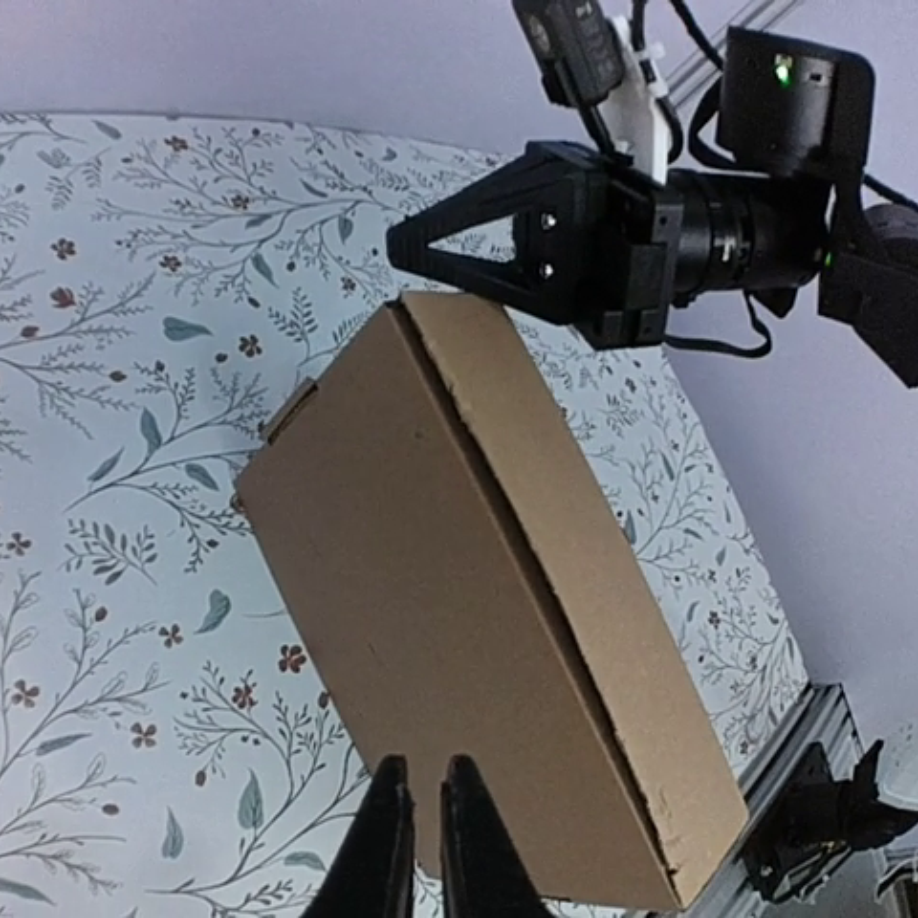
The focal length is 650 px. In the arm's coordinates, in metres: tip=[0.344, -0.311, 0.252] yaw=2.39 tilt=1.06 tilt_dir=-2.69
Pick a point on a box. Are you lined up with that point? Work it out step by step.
Box: at (456, 568)
Going straight down, the gripper lands at: (150, 767)
Gap right in the image: about 0.076 m
Gap up in the image: about 0.081 m
Image right, in the arm's axes = (cos(yaw), sin(yaw)) = (cos(2.39), sin(2.39)) = (-0.731, 0.683)
Image up, in the arm's axes = (-sin(yaw), cos(yaw)) = (-0.683, -0.731)
Move = gap right * image right + gap up * image up = 0.076 * (-0.731, 0.683) + 0.081 * (-0.683, -0.731) = (-0.111, -0.007) m
Goal = tip + move = (0.344, -0.311) + (-0.111, -0.007) = (0.233, -0.318) m
Distance to move = sqrt((-0.111)^2 + (-0.007)^2) = 0.111 m
Lined up (within 0.02 m)? 0.111 >= 0.02, so no
